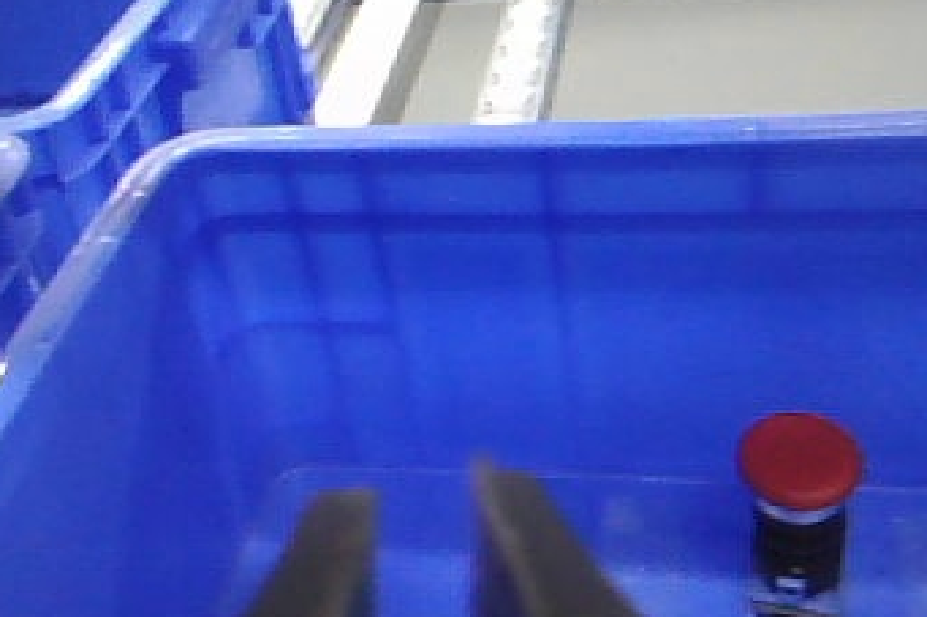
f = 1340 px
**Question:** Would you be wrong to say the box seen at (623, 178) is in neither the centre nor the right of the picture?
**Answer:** yes

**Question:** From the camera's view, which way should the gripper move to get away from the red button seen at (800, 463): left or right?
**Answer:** left

